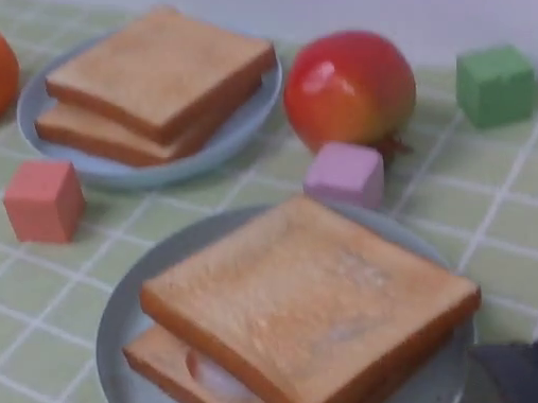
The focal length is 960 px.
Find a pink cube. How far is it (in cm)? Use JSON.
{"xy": [42, 198], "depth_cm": 57.4}
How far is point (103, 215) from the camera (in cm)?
60.9
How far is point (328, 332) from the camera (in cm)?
43.4
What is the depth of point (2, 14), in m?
0.869
